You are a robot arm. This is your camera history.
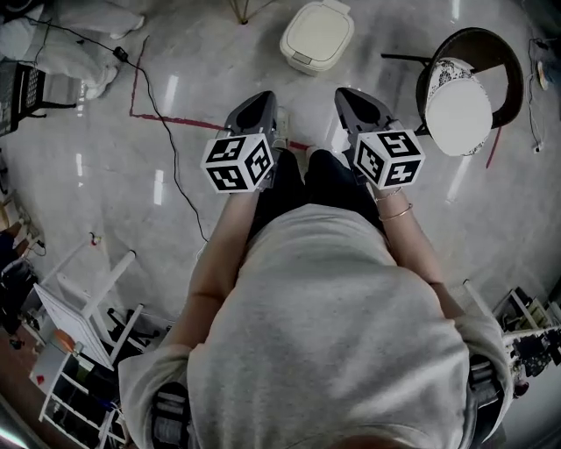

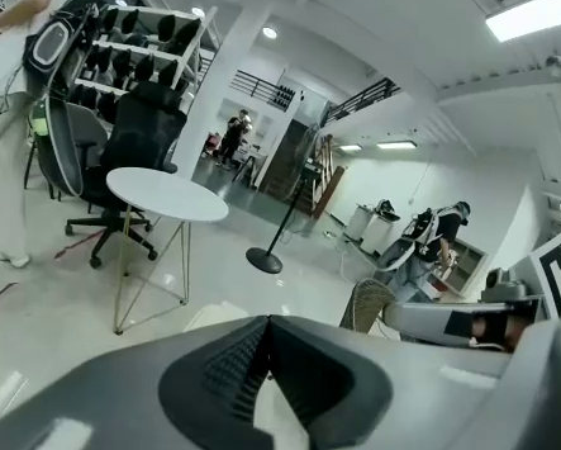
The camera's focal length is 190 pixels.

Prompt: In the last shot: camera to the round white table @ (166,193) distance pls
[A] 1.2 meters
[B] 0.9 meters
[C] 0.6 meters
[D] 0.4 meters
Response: C

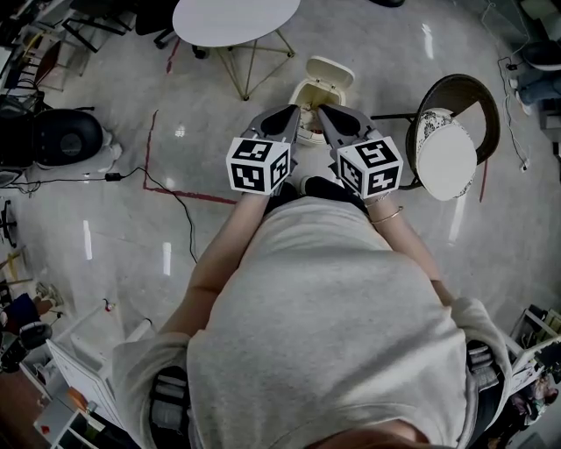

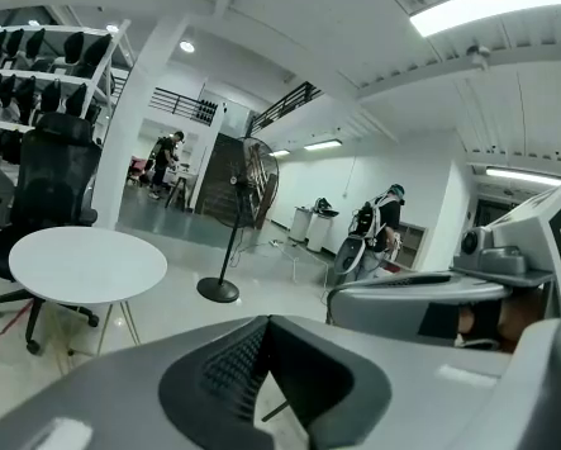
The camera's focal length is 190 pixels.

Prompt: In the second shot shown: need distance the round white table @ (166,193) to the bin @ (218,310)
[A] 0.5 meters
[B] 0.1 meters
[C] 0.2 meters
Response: A

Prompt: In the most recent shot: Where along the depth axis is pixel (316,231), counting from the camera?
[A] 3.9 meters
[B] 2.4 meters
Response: A

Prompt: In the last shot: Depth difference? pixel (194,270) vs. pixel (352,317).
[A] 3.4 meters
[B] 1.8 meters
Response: B

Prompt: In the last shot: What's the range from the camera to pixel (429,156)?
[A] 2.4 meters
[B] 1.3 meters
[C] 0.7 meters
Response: A

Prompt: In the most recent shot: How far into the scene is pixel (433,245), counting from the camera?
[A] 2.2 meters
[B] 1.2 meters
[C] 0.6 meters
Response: A

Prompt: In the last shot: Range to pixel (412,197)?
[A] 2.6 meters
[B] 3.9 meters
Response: A

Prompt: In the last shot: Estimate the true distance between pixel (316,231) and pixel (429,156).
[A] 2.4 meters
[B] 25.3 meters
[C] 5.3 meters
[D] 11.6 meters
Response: A

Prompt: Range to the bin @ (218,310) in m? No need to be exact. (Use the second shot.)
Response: 0.6 meters.

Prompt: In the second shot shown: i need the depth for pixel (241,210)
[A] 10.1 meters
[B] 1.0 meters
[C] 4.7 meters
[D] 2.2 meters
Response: D

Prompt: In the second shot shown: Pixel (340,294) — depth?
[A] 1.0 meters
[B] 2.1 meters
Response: B

